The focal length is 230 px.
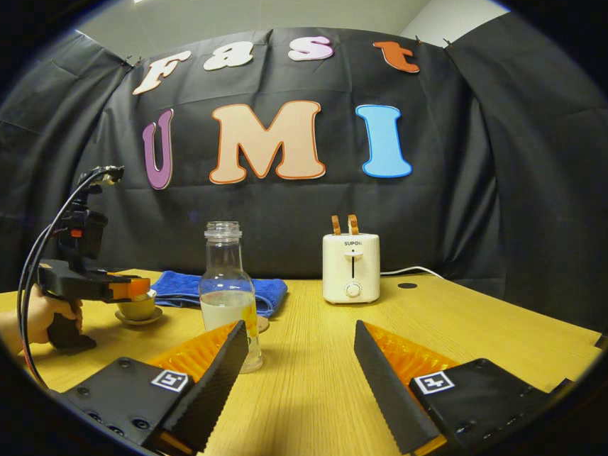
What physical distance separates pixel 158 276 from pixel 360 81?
3.522 ft

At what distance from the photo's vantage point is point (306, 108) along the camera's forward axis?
651 mm

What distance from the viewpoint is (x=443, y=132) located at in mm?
610

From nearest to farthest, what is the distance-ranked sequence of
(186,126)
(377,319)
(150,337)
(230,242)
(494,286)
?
(230,242) → (150,337) → (377,319) → (494,286) → (186,126)

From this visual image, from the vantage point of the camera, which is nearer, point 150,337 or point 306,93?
point 150,337

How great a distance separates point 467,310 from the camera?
1.062 ft

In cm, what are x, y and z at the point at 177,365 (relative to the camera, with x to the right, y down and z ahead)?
(-6.2, 7.6, 7.9)

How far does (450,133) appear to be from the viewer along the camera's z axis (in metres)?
0.60

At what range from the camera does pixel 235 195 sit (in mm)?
687

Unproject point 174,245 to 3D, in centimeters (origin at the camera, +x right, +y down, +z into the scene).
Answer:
(-46.3, 6.9, 71.2)

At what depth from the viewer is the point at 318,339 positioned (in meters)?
0.31

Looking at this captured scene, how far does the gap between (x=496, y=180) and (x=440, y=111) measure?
34.2 centimetres

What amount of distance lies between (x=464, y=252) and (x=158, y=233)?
3.514ft

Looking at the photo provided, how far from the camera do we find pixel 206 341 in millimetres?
108

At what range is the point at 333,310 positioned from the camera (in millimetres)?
431

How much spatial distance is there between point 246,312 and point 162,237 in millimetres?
679

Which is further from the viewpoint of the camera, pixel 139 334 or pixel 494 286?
pixel 494 286

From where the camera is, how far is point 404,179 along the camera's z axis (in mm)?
636

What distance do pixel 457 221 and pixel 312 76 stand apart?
772 millimetres

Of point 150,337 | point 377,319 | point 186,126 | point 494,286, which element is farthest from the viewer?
point 186,126

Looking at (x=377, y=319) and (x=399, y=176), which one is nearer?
(x=377, y=319)

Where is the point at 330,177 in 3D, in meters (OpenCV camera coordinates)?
(0.081, -0.171, 0.661)

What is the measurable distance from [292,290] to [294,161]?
0.43m
